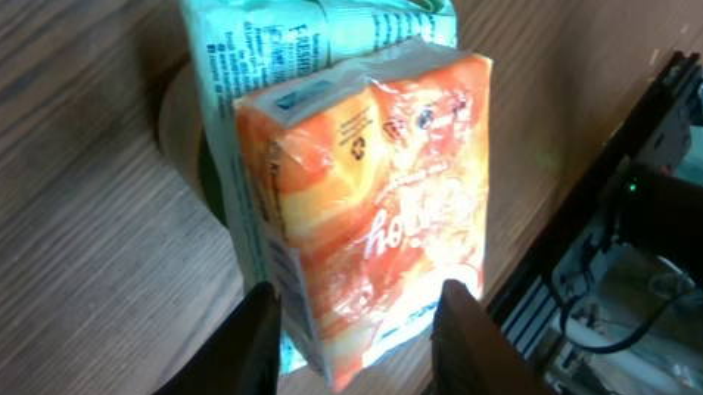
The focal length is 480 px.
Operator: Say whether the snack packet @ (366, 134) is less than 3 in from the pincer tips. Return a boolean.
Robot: True
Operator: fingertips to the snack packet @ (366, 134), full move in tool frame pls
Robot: Right 0.2 in, then up 1.2 in, then forward 0.6 in
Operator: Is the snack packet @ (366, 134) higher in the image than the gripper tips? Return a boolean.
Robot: True
